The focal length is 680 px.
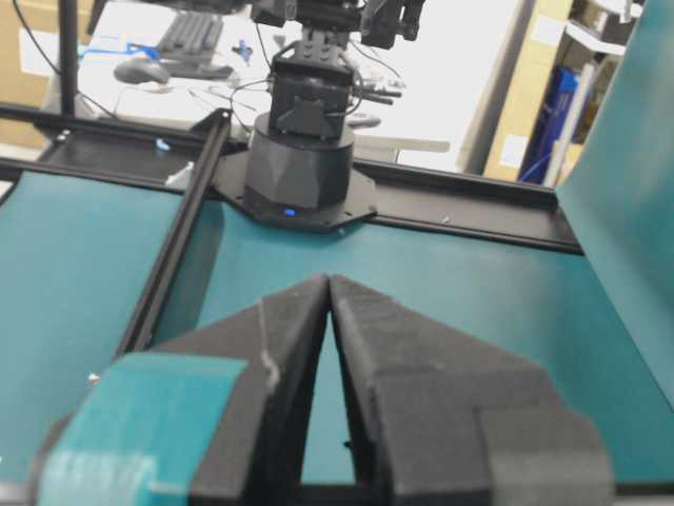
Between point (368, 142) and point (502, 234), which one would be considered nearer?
point (502, 234)

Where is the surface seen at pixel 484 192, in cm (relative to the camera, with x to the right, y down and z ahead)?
(21.8, -10.1, 98.0)

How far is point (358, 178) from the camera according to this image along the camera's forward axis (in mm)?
899

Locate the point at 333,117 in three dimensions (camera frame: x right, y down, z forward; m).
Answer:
(0.001, -0.160, 0.754)

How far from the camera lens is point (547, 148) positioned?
9.019 feet

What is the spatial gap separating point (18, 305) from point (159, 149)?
38.3cm

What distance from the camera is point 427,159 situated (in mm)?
1720

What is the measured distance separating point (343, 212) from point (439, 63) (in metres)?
1.293

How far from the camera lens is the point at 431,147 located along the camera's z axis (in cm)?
150.3

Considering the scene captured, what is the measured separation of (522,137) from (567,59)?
55.1 centimetres

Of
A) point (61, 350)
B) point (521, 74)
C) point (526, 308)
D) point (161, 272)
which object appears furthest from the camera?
point (521, 74)

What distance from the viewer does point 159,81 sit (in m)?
1.222

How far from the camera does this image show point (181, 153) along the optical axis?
92.1cm

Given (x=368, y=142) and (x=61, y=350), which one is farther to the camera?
(x=368, y=142)

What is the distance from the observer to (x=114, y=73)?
121.9 cm

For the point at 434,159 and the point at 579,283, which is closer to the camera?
the point at 579,283

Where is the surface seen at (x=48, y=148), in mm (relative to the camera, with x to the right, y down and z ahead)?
(-361, -146, 871)

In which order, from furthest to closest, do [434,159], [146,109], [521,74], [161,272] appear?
1. [521,74]
2. [434,159]
3. [146,109]
4. [161,272]

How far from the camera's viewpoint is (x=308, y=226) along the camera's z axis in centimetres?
77.1

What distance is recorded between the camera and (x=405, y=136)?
148.5cm

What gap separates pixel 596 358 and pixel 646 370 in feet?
0.168

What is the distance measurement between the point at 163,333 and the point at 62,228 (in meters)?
0.199

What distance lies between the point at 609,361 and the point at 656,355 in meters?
0.051
